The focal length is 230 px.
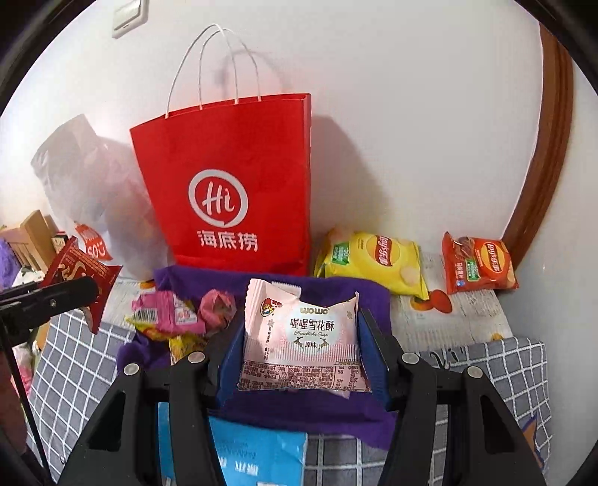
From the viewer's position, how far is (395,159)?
327 millimetres

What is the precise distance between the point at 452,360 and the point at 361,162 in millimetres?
328

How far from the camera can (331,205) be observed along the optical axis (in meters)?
0.389

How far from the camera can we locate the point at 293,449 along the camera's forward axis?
0.478 feet

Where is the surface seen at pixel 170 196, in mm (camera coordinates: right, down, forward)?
(-181, -79, 270)

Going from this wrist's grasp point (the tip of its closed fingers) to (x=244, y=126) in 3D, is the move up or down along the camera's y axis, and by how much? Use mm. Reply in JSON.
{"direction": "up", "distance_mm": 167}

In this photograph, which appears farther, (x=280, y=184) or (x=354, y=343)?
(x=280, y=184)

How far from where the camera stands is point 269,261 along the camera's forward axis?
0.326 meters

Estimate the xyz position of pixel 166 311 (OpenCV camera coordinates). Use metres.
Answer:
(-0.161, 0.067, 0.231)

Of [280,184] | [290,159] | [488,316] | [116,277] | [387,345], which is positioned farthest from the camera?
[488,316]

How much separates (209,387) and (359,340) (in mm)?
68

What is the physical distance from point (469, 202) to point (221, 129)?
0.437 m

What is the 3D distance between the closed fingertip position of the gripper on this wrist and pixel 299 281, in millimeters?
202

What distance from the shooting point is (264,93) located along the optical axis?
0.893ft

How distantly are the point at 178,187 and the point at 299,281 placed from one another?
0.214 m

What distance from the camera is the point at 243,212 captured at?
0.917 feet

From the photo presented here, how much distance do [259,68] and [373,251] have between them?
335 mm

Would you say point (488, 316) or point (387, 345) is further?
point (488, 316)

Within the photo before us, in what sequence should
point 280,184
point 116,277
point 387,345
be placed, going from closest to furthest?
point 387,345
point 116,277
point 280,184

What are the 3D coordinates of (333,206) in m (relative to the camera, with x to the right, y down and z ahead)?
(0.053, -0.082, 0.391)

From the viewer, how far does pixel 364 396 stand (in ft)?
0.712

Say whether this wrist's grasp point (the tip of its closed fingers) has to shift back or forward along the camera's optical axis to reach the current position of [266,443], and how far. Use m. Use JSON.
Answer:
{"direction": "forward", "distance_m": 0.020}

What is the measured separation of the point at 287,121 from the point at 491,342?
41.5cm

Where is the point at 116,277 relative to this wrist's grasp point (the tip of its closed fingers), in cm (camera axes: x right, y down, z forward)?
(-14.3, -1.9, 0.2)

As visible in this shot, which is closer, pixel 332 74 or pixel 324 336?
pixel 324 336

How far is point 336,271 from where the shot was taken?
0.341 metres

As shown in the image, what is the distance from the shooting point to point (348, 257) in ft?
1.147
